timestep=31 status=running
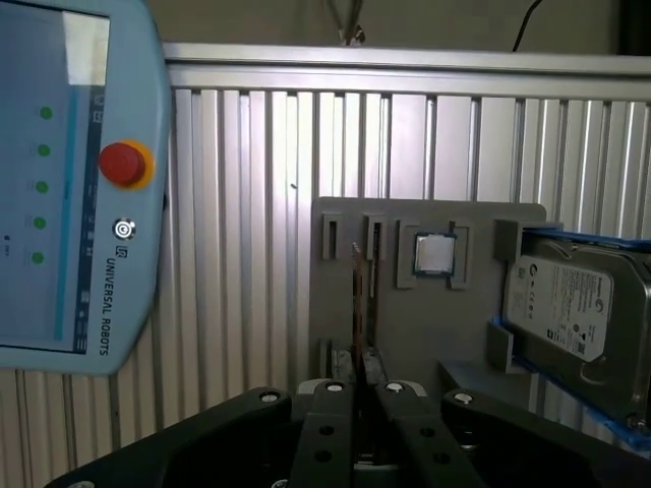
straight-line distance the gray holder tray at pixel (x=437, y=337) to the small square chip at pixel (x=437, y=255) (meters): 0.076
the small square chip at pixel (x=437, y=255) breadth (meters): 0.034
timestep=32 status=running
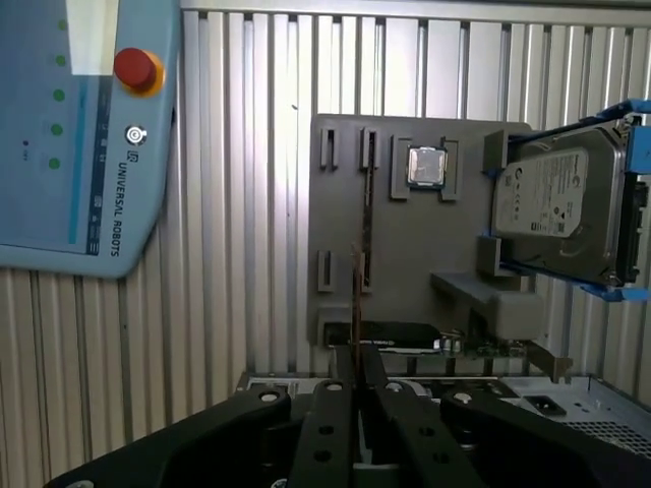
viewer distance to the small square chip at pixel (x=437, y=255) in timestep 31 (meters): 0.339
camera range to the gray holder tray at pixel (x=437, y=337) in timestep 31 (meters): 0.360
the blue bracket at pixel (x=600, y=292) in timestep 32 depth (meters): 0.247
